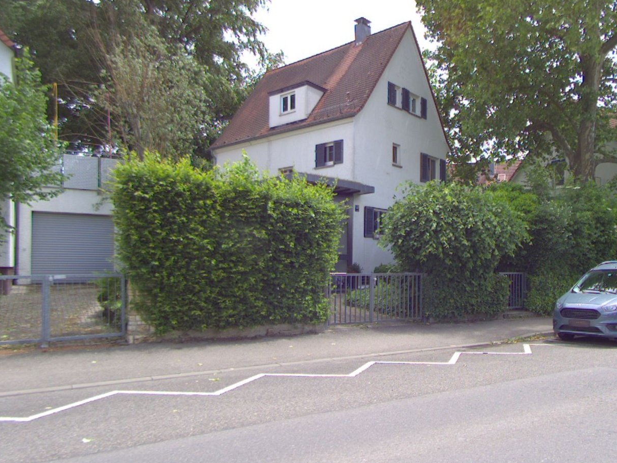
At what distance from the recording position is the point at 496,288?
1324 cm

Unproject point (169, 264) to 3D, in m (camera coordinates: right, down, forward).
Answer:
(-2.47, 0.59, 9.23)

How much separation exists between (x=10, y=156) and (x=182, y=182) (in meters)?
5.17

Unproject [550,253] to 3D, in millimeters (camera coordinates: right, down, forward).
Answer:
(7117, 606, 14317)

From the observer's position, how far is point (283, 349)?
29.9 feet

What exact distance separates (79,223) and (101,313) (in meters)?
7.77

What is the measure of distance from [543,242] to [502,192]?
1.97 meters

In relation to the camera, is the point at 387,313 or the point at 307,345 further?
the point at 387,313

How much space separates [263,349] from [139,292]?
239 centimetres

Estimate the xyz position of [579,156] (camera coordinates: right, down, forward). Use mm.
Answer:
(11870, -3141, 21427)

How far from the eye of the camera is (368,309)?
11496mm

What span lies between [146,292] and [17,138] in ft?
14.8

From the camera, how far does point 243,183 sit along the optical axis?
976 cm

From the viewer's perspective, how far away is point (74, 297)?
47.0 ft

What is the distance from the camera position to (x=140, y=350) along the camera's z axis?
8706mm

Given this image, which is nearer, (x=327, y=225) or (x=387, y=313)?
(x=327, y=225)

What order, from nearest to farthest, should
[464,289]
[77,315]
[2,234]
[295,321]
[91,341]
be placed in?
[91,341] → [295,321] → [77,315] → [464,289] → [2,234]

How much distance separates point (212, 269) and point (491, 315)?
7928mm

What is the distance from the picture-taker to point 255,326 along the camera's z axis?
1010 cm

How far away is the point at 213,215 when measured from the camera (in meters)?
9.37

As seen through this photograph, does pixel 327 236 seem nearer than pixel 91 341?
No

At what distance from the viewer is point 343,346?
30.9ft

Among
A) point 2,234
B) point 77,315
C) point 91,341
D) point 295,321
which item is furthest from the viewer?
point 2,234
